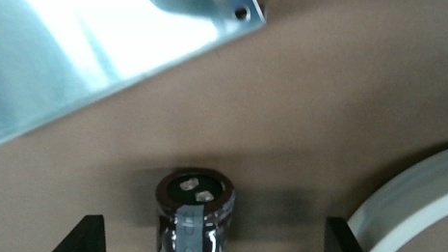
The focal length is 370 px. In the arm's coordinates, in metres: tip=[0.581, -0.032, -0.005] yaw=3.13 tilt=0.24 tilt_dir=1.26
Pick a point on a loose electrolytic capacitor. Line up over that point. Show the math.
Loose electrolytic capacitor: at (197, 247)
Spot straight below the gripper: (214, 237)
Offset right in the image ~ -0.002 m
Offset up in the image ~ 0.017 m, ignoring height (the point only appears below the landing spot because of the viewpoint)
Image right, in the arm's axes = (cos(yaw), sin(yaw)) = (cos(3.13), sin(3.13)) = (-1.000, 0.012)
Image up, in the arm's axes = (-sin(yaw), cos(yaw)) = (-0.012, -1.000)
Move = offset right * image right + offset up * image up = -0.002 * (-1.000, 0.012) + 0.017 * (-0.012, -1.000) = (0.002, -0.017) m
Target = tip + move = (0.581, -0.032) + (0.002, -0.017) = (0.583, -0.049) m
Distance to move = sqrt(0.002**2 + (-0.017)**2) = 0.017 m
Already lined up (within 0.02 m)? 0.017 < 0.02, so yes
